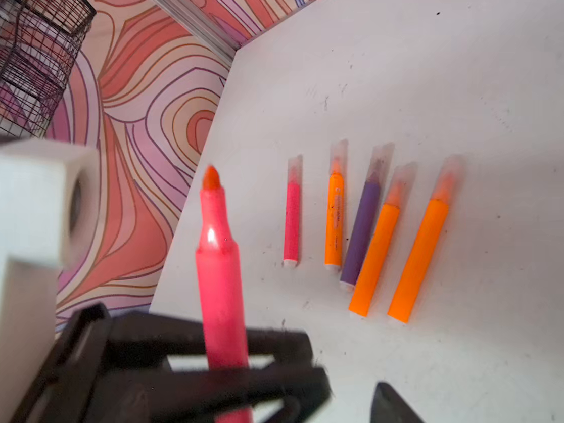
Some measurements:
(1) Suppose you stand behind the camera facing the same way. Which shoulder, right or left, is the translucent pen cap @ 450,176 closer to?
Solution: Right.
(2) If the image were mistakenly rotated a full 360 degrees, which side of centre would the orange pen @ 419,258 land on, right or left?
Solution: Right.
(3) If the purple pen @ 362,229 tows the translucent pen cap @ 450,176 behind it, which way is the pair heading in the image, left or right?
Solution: Left.
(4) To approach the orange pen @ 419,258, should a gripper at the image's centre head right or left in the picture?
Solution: Right.
